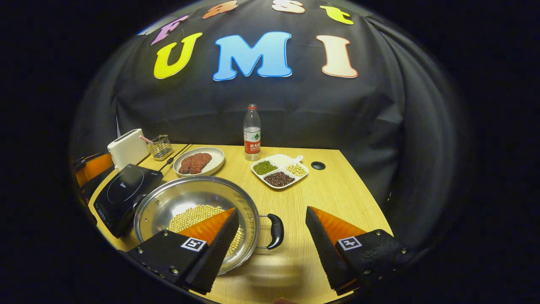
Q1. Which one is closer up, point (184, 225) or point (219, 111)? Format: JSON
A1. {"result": "point (184, 225)"}

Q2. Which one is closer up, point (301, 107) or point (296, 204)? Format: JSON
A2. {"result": "point (296, 204)"}

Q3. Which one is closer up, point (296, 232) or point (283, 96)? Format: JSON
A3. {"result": "point (296, 232)"}

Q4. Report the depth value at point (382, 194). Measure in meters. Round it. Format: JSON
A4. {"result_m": 0.51}

